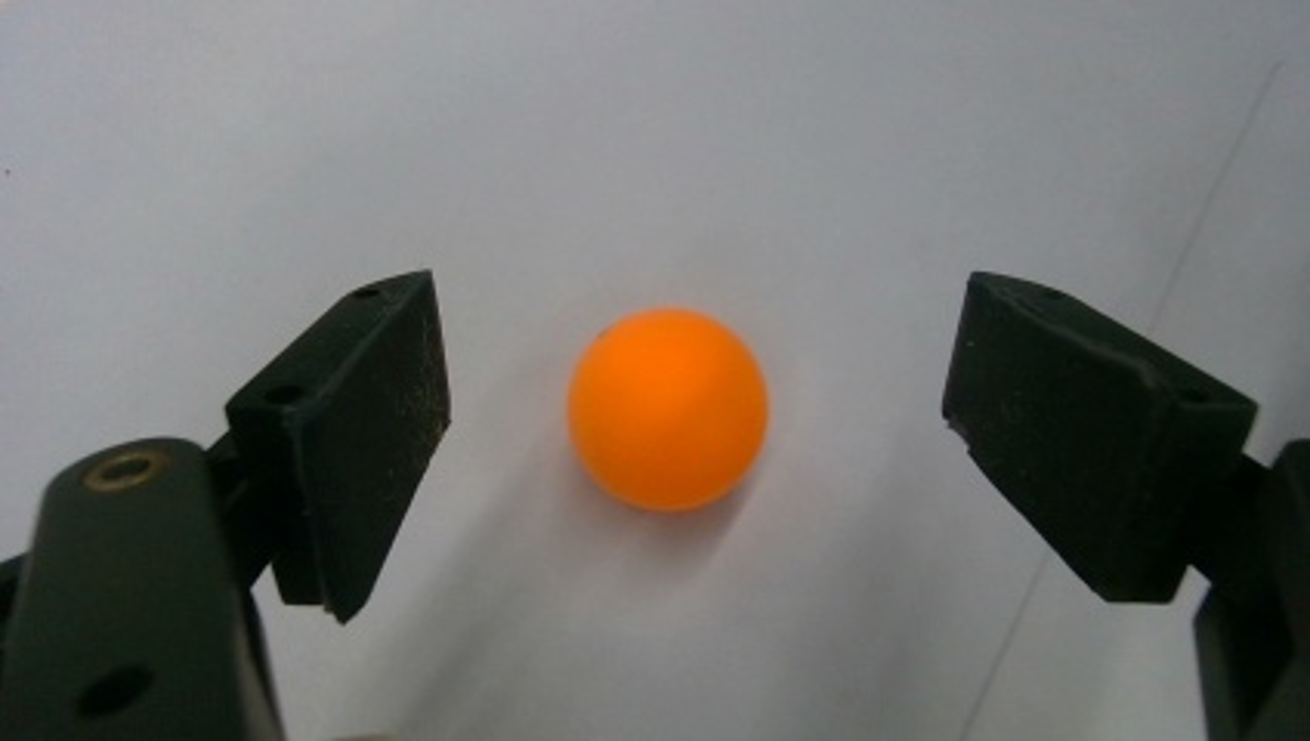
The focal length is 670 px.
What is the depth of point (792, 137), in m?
0.197
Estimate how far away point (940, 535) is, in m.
0.153
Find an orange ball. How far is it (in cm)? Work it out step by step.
Position in the image: (665, 393)
Opposite edges: (668, 310), (668, 510)
Apparent size = 510 - 310 = 200 px
Real size: about 3.8 cm
Depth = focal length * real size / apparent size = 670 * 3.8 / 200 = 12.7 cm
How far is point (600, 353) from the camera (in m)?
0.122
